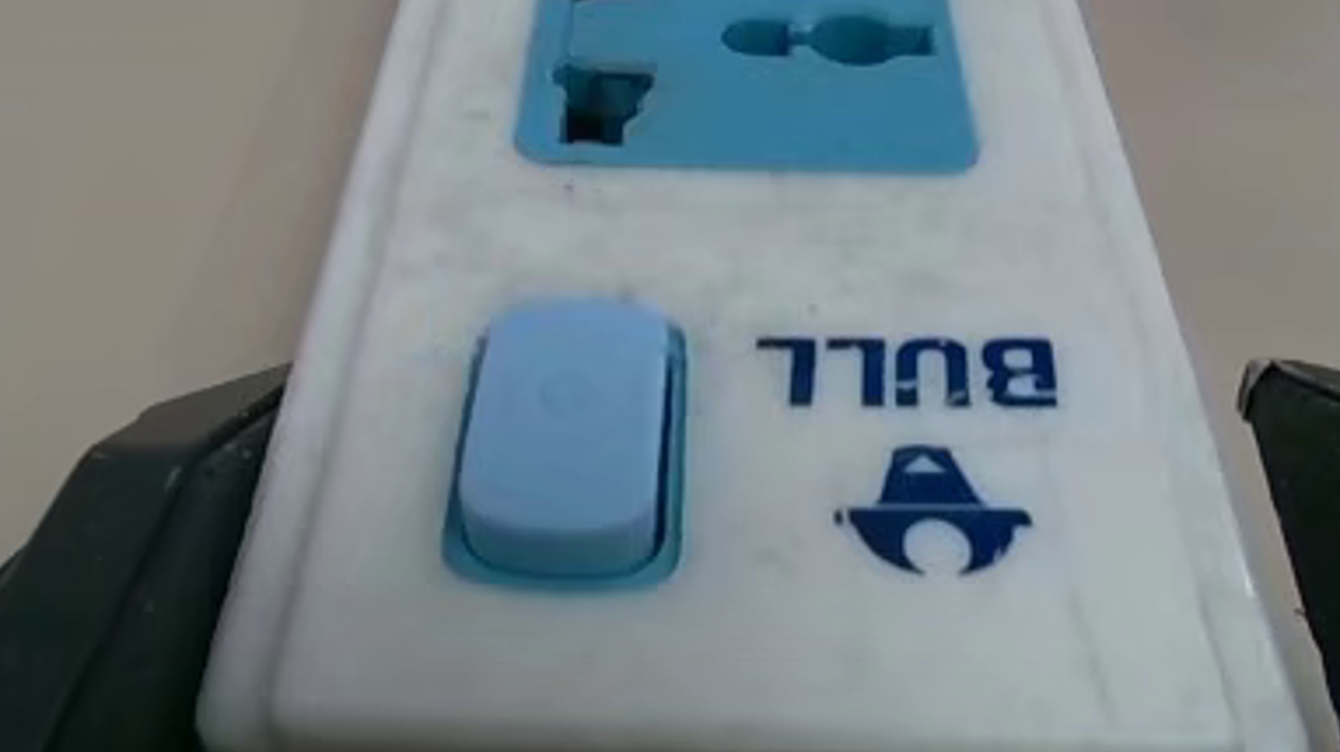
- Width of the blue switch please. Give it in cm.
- 1 cm
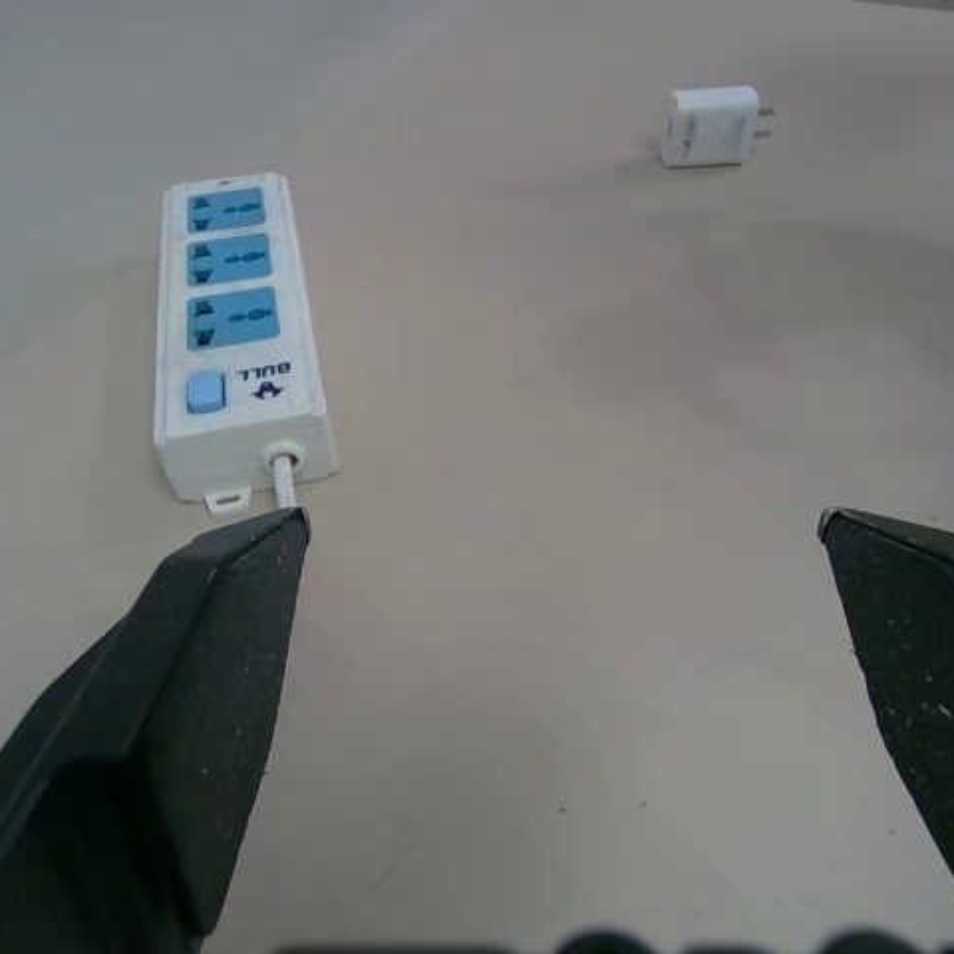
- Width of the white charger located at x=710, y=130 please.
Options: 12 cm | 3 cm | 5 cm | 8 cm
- 5 cm
